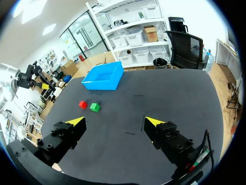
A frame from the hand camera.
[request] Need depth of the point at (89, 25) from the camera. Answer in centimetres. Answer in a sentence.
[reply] Along the camera's viewing axis, the point at (89, 25) is 258.4 centimetres out.
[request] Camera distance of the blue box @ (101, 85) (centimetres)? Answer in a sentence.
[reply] The blue box @ (101, 85) is at a depth of 42.6 centimetres.
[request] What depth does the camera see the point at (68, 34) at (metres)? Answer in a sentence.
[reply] The depth of the point at (68, 34) is 2.987 metres.
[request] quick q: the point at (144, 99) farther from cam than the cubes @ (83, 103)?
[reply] no
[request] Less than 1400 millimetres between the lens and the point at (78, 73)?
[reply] no
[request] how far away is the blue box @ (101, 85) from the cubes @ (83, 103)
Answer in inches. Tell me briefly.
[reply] Straight-line distance, the cubes @ (83, 103) to the blue box @ (101, 85): 5.3 inches.
